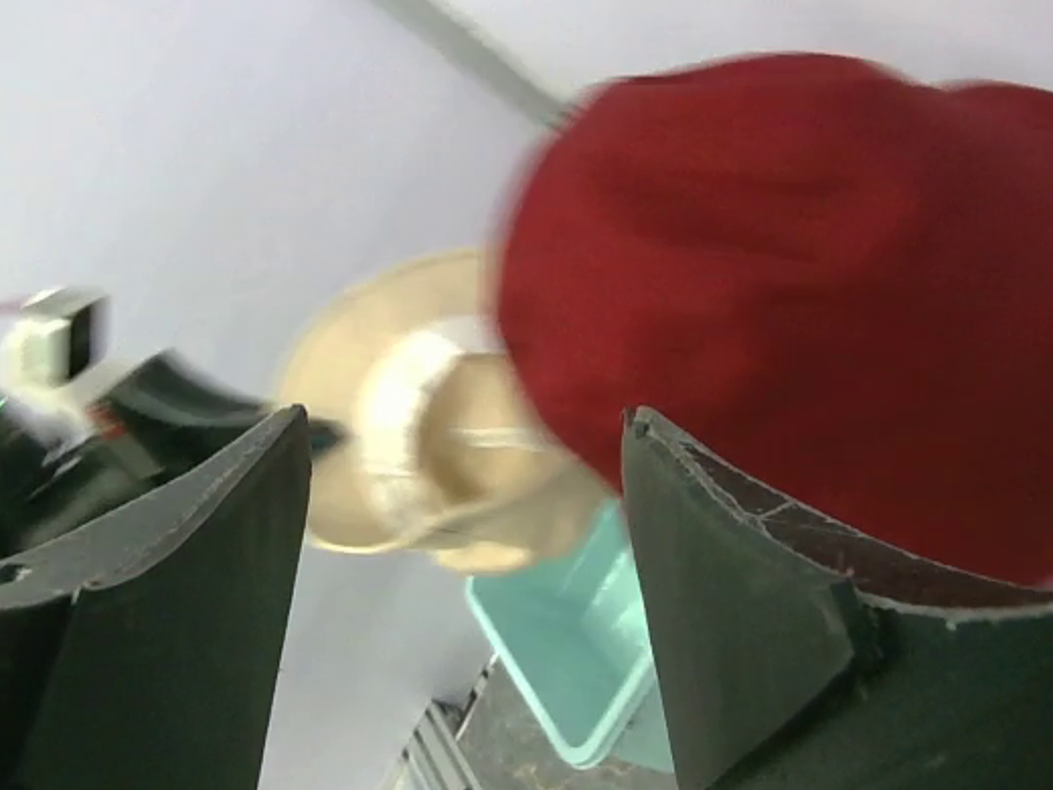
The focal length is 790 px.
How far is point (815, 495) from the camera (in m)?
0.227
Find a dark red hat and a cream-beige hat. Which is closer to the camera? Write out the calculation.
Dark red hat: pixel (845, 266), depth ≈ 20.0 cm
Cream-beige hat: pixel (448, 468), depth ≈ 44.6 cm
Compare the depths: 20.0 < 44.6
Answer: dark red hat
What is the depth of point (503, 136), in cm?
96.6
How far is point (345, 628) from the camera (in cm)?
98.1
